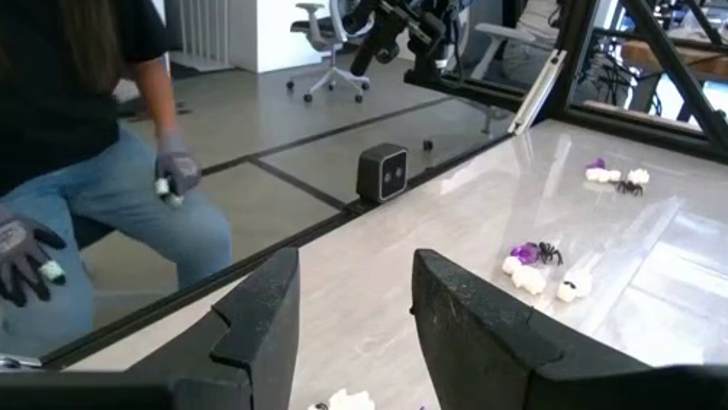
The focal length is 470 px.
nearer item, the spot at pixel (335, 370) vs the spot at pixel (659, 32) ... The spot at pixel (335, 370)
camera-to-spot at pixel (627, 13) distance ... 701 mm
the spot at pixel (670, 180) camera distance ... 590 mm
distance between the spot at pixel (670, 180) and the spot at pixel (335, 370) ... 515 mm
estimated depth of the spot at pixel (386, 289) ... 337 mm
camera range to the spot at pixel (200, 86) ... 3862 mm
